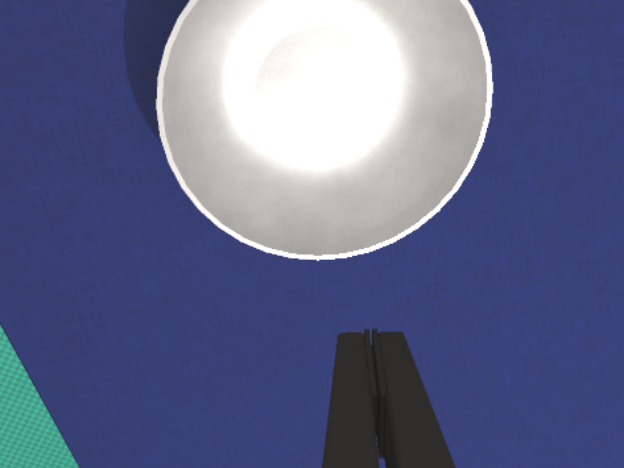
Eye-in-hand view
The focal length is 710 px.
**Checking: how far is point <1, 414> from my camera right now in mm? Format: JSON**
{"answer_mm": 1381}

**Which is farther out, point <416, 40> or point <442, 232>? Format: JSON**
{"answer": "point <442, 232>"}

**Checking: how far is the bowl near <325, 94> from my camera right now in mm? Format: JSON**
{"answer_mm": 420}

**For the log: distance between point <424, 257> and the bowl near <325, 94> in mm? Format: JSON**
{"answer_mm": 136}

**Checking: how far is point <424, 257> from my camera right now in mm? Format: JSON**
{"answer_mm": 484}

**From the camera's point of view, which is nearer: point <215, 278> or point <133, 78>? Format: JSON**
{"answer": "point <133, 78>"}

**How far does the camera sit from point <21, 189> in mm? Format: JSON**
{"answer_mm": 427}

